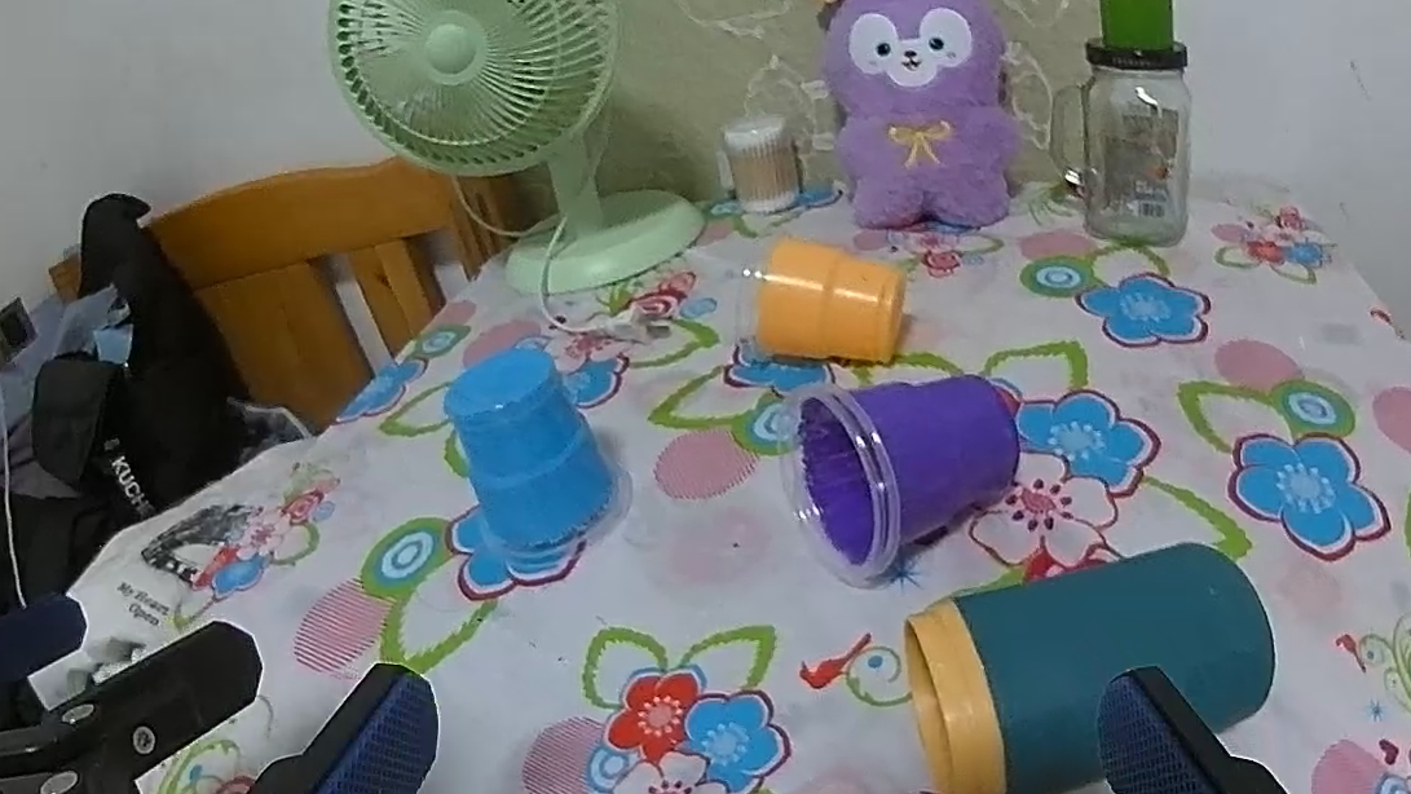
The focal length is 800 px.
Measured across, the blue cup located at (538, 467) comes to 5.9 cm.
The length of the blue cup located at (538, 467) is about 9.1 cm.
In reality, the orange cup located at (825, 304) is 7.8 cm wide.
The green desk fan appears at a camera distance of 43.7 cm.
Of the orange cup located at (825, 304) and the blue cup located at (538, 467), the one sitting further away is the orange cup.
In camera coordinates, the purple cup located at (890, 462) has a depth of 27.6 cm.
